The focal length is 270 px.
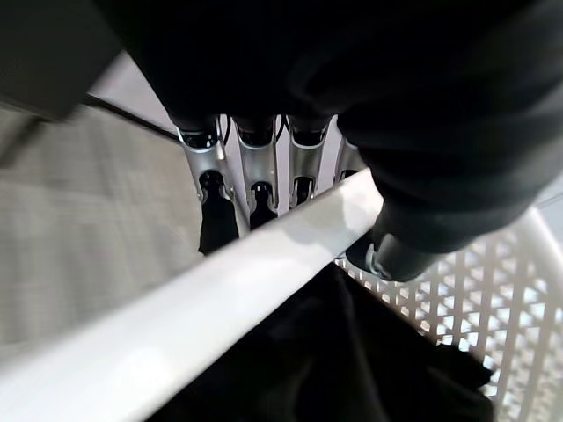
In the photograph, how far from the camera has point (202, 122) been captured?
9.8 centimetres

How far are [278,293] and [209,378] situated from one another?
4.7 centimetres

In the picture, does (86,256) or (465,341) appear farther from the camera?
(86,256)

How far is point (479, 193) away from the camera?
0.217 feet

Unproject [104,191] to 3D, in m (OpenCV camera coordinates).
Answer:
(-0.589, -0.116, 0.886)

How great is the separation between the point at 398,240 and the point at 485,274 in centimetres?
13.0

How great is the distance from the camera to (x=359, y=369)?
13.1cm

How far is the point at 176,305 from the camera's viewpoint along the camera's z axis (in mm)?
94

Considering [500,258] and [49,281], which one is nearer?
[500,258]

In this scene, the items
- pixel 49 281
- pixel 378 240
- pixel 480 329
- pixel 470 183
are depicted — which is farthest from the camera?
pixel 49 281

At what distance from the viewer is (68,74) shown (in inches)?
20.81

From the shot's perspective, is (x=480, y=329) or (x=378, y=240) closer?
(x=378, y=240)

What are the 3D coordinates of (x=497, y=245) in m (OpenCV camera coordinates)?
(0.131, 0.012, 0.172)

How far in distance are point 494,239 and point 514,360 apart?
9.6 centimetres

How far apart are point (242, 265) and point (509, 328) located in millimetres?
199

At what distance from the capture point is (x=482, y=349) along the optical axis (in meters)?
0.20

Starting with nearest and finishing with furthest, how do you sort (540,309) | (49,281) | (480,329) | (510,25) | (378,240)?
1. (510,25)
2. (378,240)
3. (540,309)
4. (480,329)
5. (49,281)

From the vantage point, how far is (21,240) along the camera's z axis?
2.140ft

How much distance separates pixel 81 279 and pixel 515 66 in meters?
0.91

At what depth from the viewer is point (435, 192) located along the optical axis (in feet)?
0.23

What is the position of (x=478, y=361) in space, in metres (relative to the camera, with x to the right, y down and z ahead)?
(0.145, 0.102, 0.208)

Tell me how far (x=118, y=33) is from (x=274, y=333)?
0.12 m

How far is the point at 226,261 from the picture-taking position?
0.338ft
